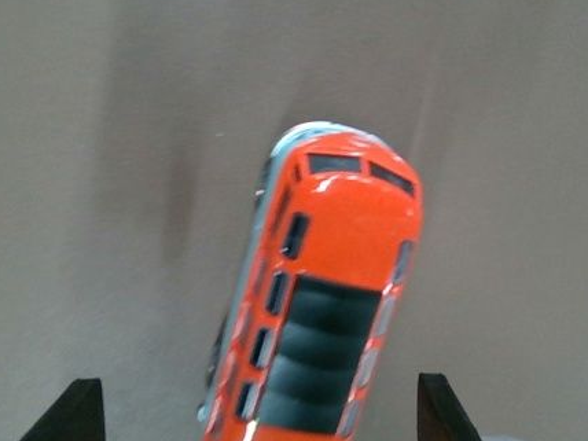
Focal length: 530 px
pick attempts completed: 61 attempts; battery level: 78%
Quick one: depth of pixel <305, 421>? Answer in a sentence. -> Pixel <305, 421> sits about 17.1 cm away.
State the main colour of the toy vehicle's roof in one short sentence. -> The roof is mainly orange-red.
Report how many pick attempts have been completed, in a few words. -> 61 attempts
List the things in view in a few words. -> Toy bus, two dark gripper fingertips, plain surface
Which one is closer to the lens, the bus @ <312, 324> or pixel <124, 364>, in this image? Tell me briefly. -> the bus @ <312, 324>
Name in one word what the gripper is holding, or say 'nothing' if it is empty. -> Nothing
